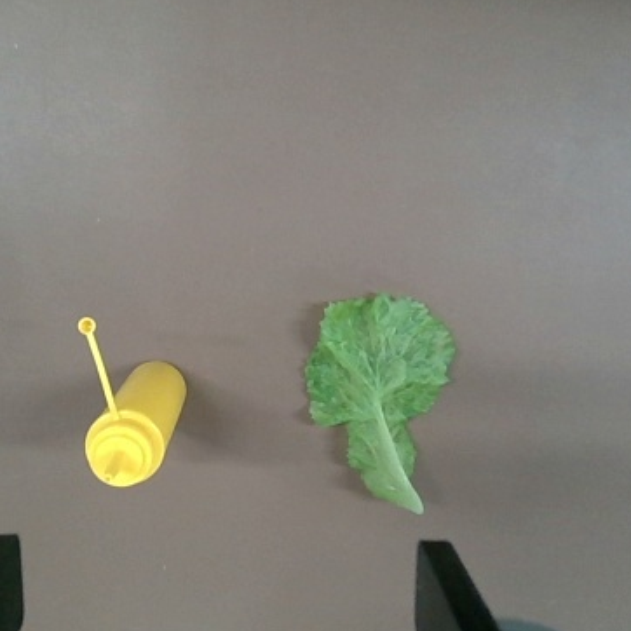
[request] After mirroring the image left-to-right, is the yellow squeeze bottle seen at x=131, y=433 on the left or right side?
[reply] right
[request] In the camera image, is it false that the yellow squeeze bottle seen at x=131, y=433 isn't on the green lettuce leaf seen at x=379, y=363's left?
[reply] yes
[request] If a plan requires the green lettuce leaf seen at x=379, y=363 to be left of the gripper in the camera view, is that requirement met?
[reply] no
